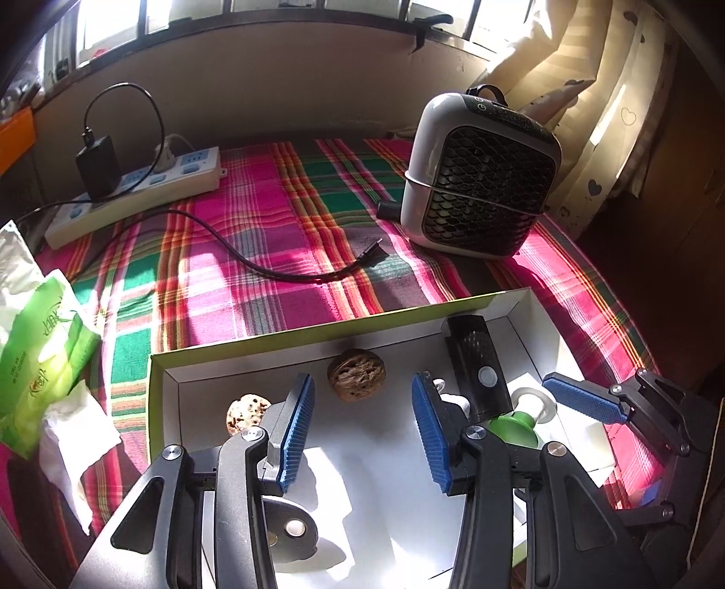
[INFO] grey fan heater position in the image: (480, 174)
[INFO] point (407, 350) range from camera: 169 mm
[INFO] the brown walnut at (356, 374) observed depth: 133 mm
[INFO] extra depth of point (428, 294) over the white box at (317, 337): 63 mm
